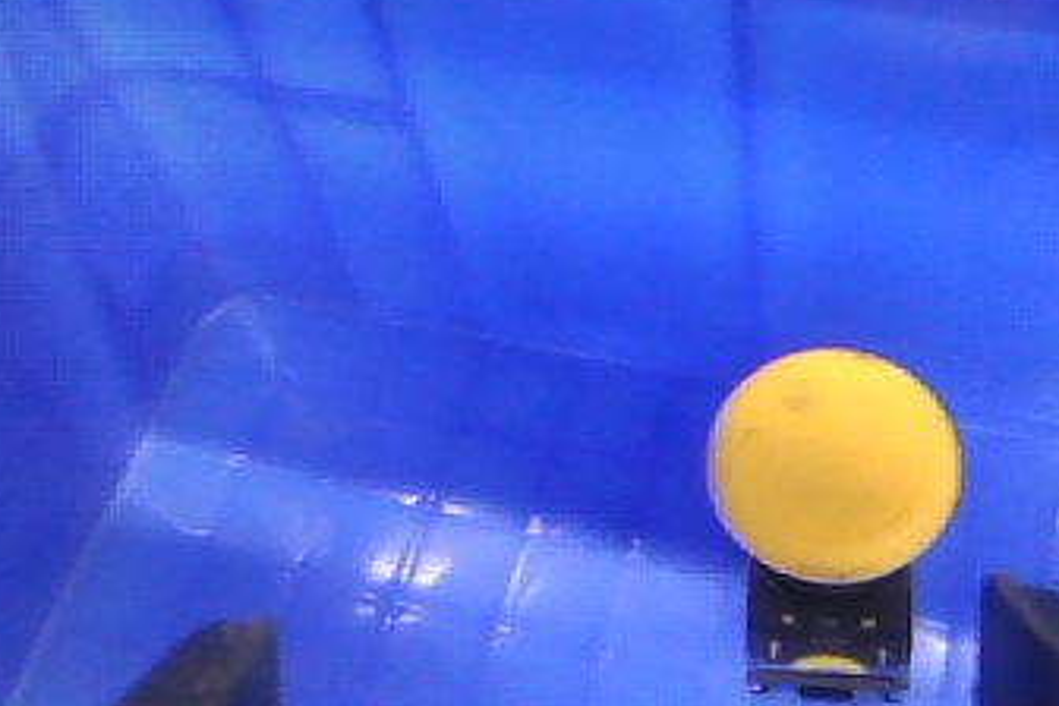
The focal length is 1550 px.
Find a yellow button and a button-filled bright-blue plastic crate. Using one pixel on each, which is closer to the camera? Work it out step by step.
Yellow button: pixel (833, 442), depth ≈ 24.0 cm
Button-filled bright-blue plastic crate: pixel (231, 140), depth ≈ 30.6 cm
Depths: 24.0 < 30.6
Closer to the camera: yellow button
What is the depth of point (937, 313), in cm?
29.0
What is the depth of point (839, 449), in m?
0.239
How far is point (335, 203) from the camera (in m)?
0.316
